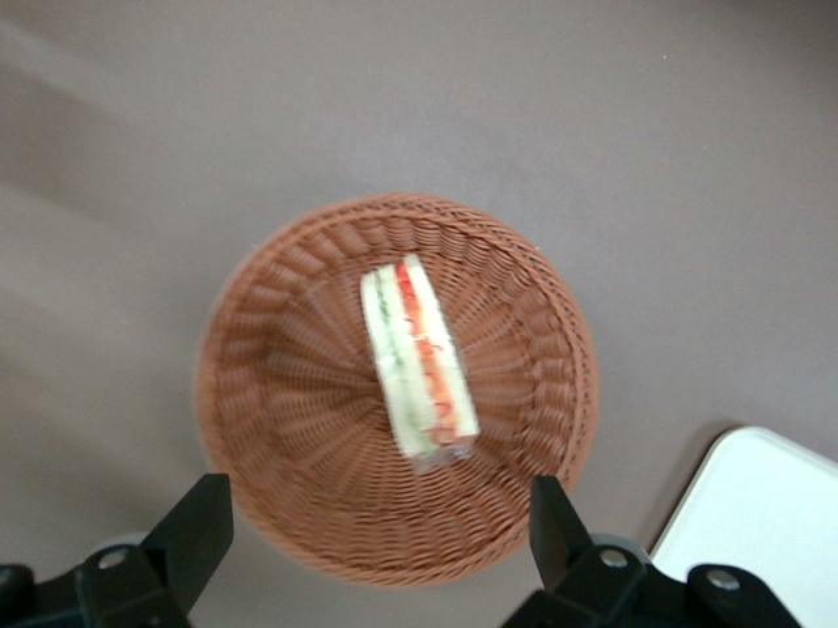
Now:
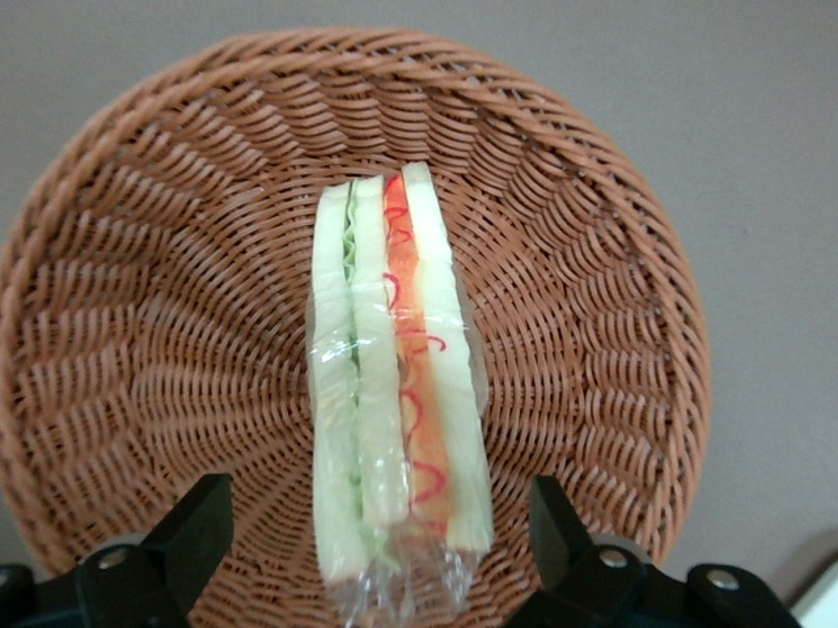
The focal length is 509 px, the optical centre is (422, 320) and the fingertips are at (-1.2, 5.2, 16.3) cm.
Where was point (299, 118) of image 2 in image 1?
[343, 242]
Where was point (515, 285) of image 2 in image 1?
[478, 309]
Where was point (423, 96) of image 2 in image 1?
[408, 221]
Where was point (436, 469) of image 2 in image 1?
[446, 403]
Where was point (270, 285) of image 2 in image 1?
[338, 335]
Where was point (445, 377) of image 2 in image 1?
[443, 363]
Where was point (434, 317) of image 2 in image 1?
[434, 336]
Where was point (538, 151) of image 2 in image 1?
[473, 238]
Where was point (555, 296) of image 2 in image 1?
[504, 311]
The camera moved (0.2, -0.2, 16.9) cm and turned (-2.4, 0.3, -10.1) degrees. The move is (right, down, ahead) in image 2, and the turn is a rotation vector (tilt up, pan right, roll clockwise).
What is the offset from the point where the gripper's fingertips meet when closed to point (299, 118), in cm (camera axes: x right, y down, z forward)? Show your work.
Match in image 1: (343, 242)
Lens distortion: small
Corrected for the turn = (343, 242) rotated by (2.4, -0.3, 10.1) degrees = (357, 207)
Parallax in y = 207 - 118 = 89 px
Pixels from centre = 207 - 320 = -113 px
Depth = (focal length · move down - pixels from centre · move ahead) / parallax = (509 · (-0.2) - (-113) · 16.9) / 89 = (-101.8 - (-1909.7)) / 89 = 1807.9 / 89 = 20.3 cm
Right of the camera = (x - centre x) · depth / focal length = (299 - 422) · 20.3 / 509 = -4.9 cm
Down from the camera = (y - centre y) · depth / focal length = (118 - 320) · 20.3 / 509 = -8.1 cm
From the fingertips = (right, down, depth) - fingertips = (-4.9, -8.1, 20.3) - (-1.2, 5.2, 16.3) = (-3.7, -13.3, 4.0) cm
Would closing now pinch that exact spot? no
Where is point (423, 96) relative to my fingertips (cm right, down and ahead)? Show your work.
Match in image 1: (408, 221)
Lens distortion: small
Corrected for the turn = (408, 221) rotated by (2.4, -0.3, 10.1) degrees = (425, 198)
Parallax in y = 198 - 96 = 102 px
Pixels from centre = 198 - 320 = -122 px
Depth = (focal length · move down - pixels from centre · move ahead) / parallax = (509 · (-0.2) - (-122) · 16.9) / 102 = (-101.8 - (-2061.8)) / 102 = 1960 / 102 = 19.2 cm
Right of the camera = (x - centre x) · depth / focal length = (423 - 422) · 19.2 / 509 = 0.0 cm
Down from the camera = (y - centre y) · depth / focal length = (96 - 320) · 19.2 / 509 = -8.4 cm
From the fingertips = (right, down, depth) - fingertips = (0.0, -8.4, 19.2) - (-1.2, 5.2, 16.3) = (1.2, -13.6, 2.9) cm
Would closing now pinch that exact spot? no
